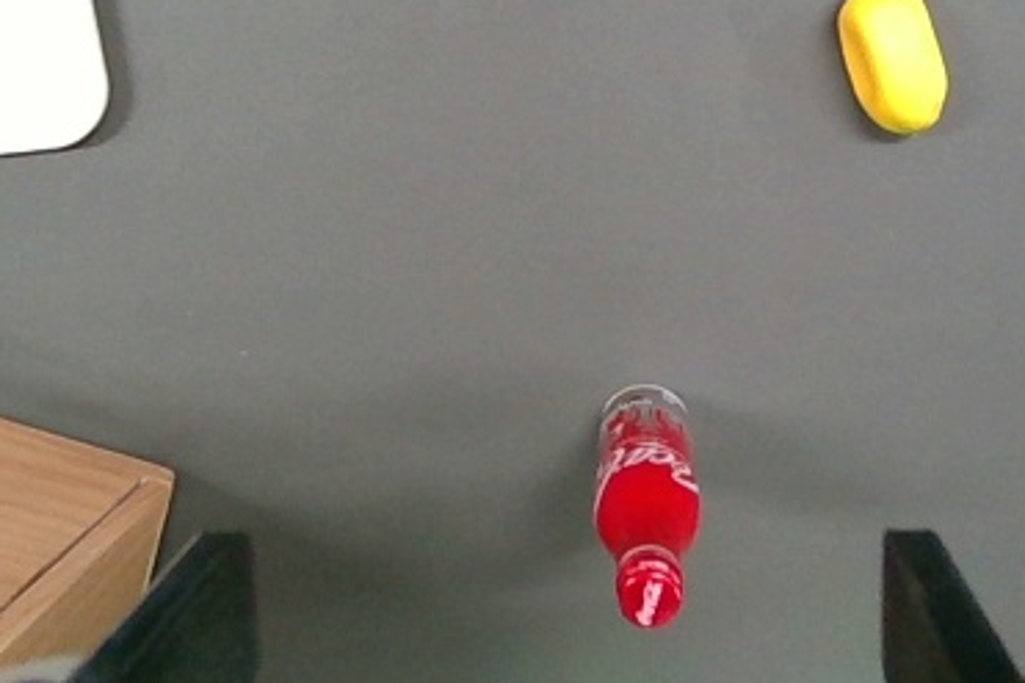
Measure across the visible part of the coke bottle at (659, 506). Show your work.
Physical span: about 4.9 cm
Edge pixels: (595, 506), (697, 506)
Span in the image = 697 - 595 = 102 px
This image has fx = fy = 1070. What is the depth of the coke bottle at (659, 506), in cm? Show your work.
Distance = focal length * physical span / span in the image = 1070 * 4.9 / 102 = 51.4 cm
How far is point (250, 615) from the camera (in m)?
0.15
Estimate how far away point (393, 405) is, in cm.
61.8
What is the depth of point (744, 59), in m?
0.59
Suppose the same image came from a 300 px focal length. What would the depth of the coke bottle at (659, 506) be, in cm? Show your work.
Distance = focal length * physical span / span in the image = 300 * 4.9 / 102 = 14.4 cm
